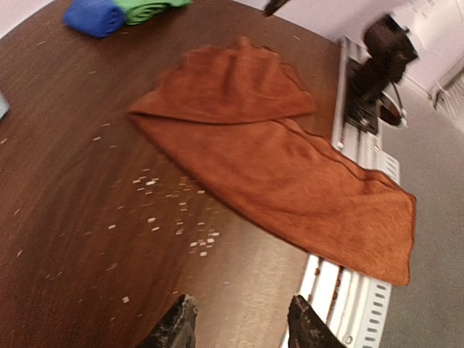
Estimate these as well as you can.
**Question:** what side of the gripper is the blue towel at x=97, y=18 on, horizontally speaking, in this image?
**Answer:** Left

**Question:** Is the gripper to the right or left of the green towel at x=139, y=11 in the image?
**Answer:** Right

